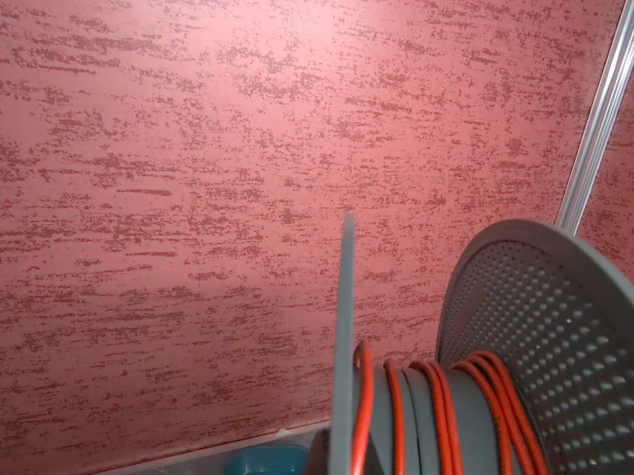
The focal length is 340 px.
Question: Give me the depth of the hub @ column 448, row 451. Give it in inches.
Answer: Its depth is about 3.9 inches.

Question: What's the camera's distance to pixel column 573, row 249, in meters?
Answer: It's roughly 0.089 meters from the lens.

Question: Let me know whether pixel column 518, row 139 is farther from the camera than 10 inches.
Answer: yes

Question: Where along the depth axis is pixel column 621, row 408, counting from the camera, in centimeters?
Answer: That's 7.1 centimeters.

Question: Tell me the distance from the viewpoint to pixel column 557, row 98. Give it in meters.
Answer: Depth: 0.631 meters.

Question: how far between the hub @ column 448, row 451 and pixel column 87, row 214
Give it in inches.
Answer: Roughly 20.5 inches in a straight line.

